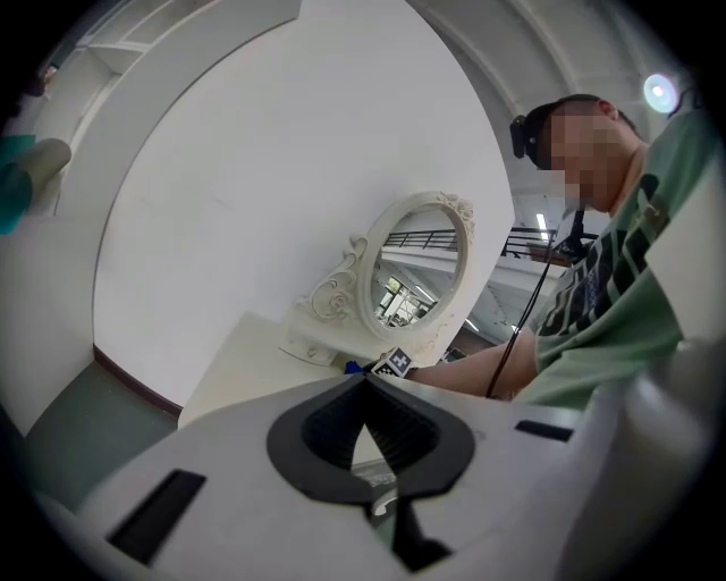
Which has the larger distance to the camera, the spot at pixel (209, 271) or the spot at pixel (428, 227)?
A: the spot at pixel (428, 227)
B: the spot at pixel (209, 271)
A

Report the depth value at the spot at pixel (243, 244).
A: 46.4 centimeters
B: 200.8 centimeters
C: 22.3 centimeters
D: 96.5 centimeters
A

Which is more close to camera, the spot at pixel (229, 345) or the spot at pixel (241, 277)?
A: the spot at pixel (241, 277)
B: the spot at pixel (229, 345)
B

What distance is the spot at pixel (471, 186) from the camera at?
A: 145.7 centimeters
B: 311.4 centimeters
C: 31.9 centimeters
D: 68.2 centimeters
D

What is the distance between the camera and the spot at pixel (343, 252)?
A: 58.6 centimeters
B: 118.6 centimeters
A

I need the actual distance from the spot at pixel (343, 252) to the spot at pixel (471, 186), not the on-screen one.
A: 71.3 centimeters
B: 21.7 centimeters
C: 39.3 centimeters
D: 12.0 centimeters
A

